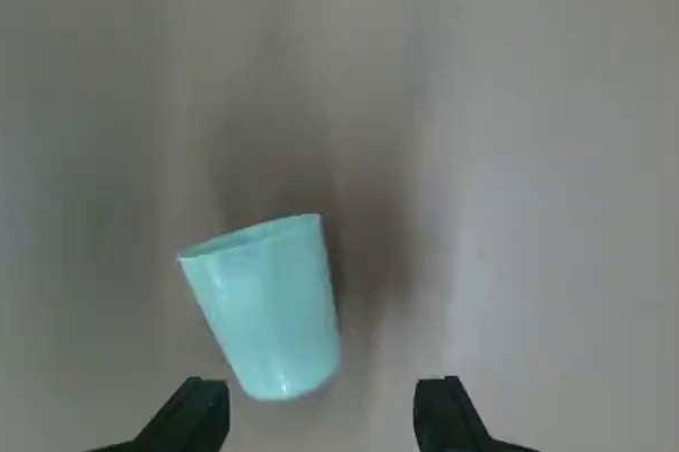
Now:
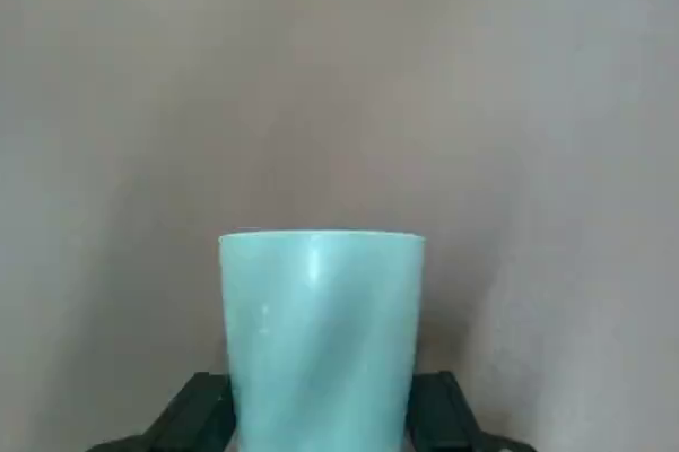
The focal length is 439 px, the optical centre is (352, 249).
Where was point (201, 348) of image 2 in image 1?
[193, 313]
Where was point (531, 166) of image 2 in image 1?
[393, 132]
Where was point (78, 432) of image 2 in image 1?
[127, 387]
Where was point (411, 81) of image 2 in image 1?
[291, 76]
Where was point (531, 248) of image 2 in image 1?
[403, 193]
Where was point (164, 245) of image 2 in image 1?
[139, 247]
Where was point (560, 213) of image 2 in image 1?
[419, 163]
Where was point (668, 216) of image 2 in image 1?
[489, 151]
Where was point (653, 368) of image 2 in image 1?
[489, 257]
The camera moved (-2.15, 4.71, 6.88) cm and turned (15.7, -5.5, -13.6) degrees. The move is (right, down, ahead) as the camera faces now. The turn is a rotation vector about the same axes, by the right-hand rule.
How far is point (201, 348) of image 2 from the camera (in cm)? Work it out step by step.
Same point in image 1: (193, 313)
Lens distortion: small
Without the rotation = (193, 313) rotated by (-15.7, 5.5, 13.6) degrees = (205, 402)
Parallax in y = 402 − 348 = 54 px
Pixels from centre = 402 − 249 = 153 px
Depth = (focal length × move down − pixels from centre × move ahead) ÷ parallax = (439 × 4.71 − 153 × 6.88) ÷ 54 = (2067.69 − 1052.64) ÷ 54 = 1015.05 ÷ 54 = 18.8 cm
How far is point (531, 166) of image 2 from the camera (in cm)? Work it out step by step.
Same point in image 1: (393, 132)
Lens distortion: small
Without the rotation = (393, 132) rotated by (-15.7, 5.5, 13.6) degrees = (446, 271)
Parallax in y = 271 − 166 = 105 px
Pixels from centre = 271 − 249 = 22 px
Depth = (focal length × move down − pixels from centre × move ahead) ÷ parallax = (439 × 4.71 − 22 × 6.88) ÷ 105 = (2067.69 − 151.36) ÷ 105 = 1916.33 ÷ 105 = 18.3 cm
